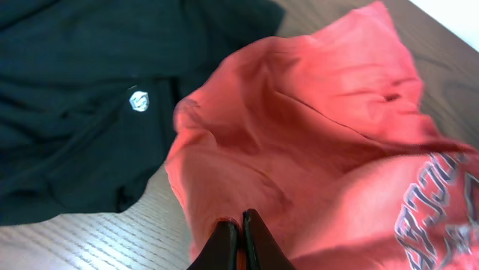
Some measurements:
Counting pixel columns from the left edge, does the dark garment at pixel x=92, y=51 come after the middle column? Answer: no
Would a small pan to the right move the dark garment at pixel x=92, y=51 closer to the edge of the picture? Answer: yes
